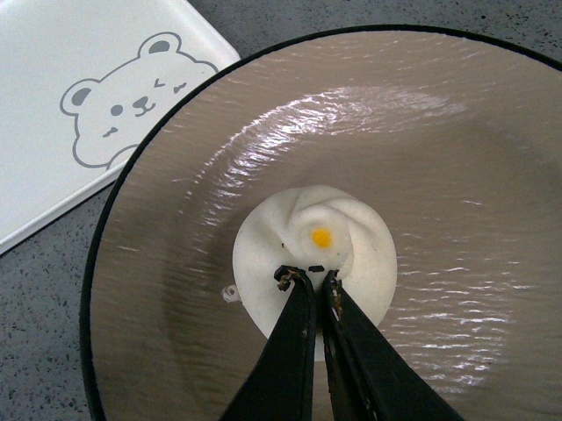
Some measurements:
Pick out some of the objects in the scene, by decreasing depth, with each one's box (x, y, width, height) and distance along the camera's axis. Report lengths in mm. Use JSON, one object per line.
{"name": "white bear tray", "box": [0, 0, 240, 254], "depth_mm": 271}
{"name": "brown glass plate", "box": [81, 26, 481, 395], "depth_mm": 160}

